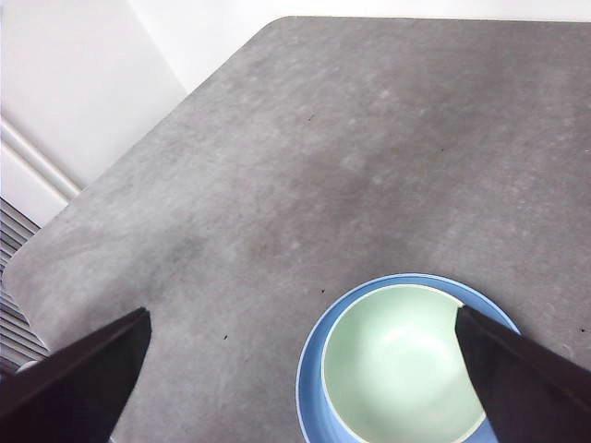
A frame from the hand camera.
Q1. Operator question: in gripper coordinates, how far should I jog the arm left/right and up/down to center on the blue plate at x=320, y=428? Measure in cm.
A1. 1.5 centimeters right, 23.2 centimeters down

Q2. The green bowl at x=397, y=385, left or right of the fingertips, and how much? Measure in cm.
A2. 8.5 centimeters right

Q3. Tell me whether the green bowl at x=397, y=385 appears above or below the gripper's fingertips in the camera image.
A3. below

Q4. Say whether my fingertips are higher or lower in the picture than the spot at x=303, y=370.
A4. higher

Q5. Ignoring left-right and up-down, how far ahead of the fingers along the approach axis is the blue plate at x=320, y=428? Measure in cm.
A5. about 17.2 centimeters

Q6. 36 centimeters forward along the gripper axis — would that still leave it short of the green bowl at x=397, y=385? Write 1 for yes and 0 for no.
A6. 0

